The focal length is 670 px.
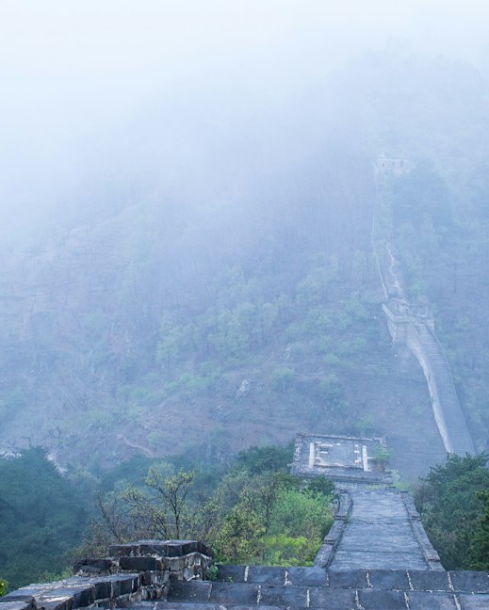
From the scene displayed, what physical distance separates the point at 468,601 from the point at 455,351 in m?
69.0

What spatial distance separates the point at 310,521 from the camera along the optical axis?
66.2 feet

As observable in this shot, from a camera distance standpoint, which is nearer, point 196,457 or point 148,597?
point 148,597

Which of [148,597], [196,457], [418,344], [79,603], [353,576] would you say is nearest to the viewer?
[79,603]

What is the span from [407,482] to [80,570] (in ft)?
102

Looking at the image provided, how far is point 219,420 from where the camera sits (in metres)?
64.3

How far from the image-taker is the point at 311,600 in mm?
7024

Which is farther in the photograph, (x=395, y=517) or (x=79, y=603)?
(x=395, y=517)

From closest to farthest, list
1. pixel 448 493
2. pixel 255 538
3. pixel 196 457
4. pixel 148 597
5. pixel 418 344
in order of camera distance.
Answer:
pixel 148 597
pixel 255 538
pixel 448 493
pixel 196 457
pixel 418 344

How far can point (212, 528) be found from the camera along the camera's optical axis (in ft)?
53.0

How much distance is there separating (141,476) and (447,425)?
94.1 ft

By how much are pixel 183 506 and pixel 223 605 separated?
1297cm

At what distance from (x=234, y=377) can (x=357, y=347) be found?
44.2 feet

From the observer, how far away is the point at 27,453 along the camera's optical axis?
4894cm

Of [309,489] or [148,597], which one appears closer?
[148,597]

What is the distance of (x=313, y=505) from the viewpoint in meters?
22.6

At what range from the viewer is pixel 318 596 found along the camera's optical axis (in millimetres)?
7109

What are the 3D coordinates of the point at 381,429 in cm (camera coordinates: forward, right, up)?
(5669, 1156, -1069)

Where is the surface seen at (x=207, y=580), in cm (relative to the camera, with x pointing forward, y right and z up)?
(860, -46, -352)

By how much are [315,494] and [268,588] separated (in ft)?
63.9

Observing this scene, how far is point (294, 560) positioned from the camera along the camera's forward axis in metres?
15.2

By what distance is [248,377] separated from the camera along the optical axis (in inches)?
2769

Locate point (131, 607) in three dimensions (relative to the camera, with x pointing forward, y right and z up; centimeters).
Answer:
(604, -100, -271)
